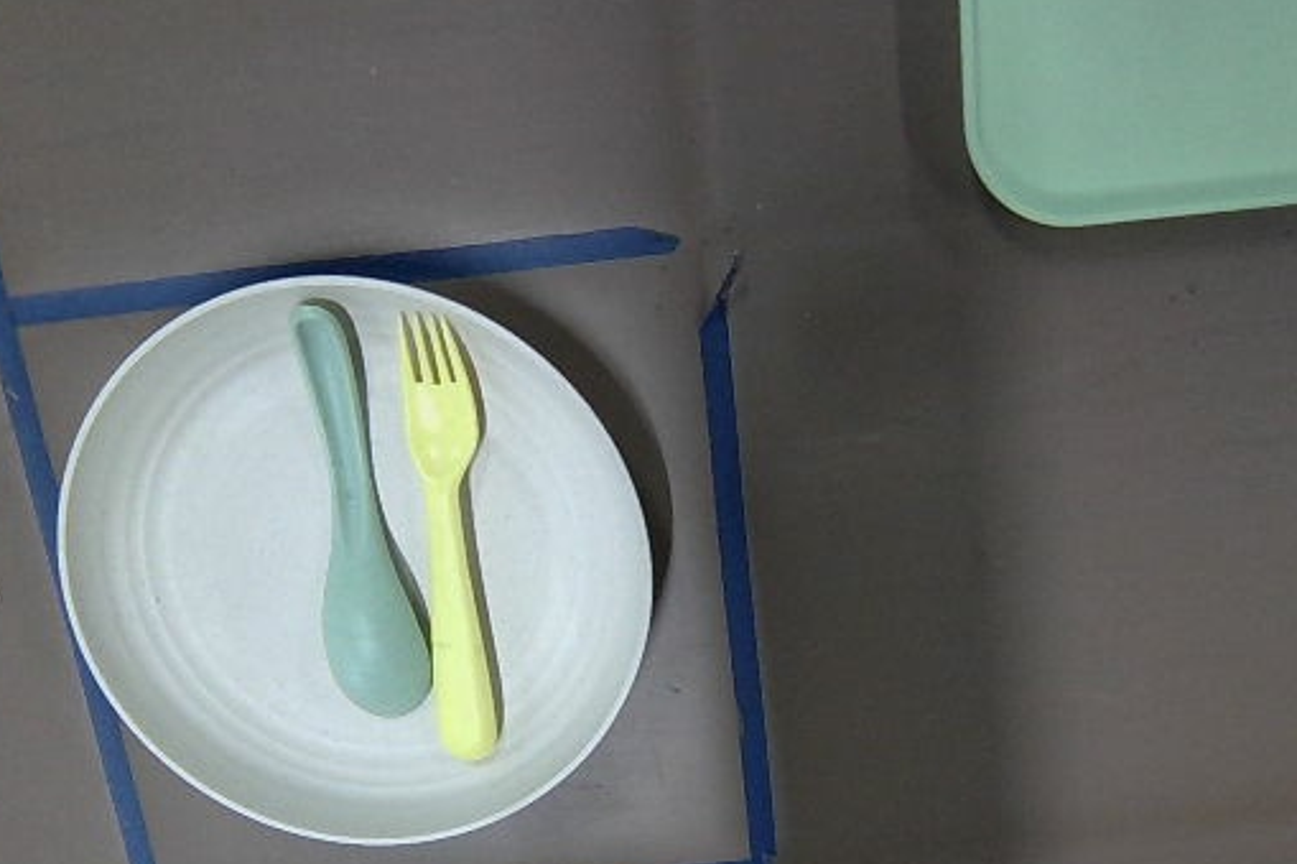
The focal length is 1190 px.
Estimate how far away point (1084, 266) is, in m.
0.398
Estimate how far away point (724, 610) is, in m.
0.437
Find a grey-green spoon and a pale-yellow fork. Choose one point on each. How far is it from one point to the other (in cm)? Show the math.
Grey-green spoon: at (360, 544), depth ≈ 41.8 cm
Pale-yellow fork: at (452, 544), depth ≈ 41.6 cm
Difference across the image ≈ 3.3 cm
Depth difference = 41.8 - 41.6 = 0.2 cm
Distance = √(difference across the image² + depth difference²) = √(3.3² + 0.2²) = 3.3 cm
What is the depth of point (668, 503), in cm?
42.5
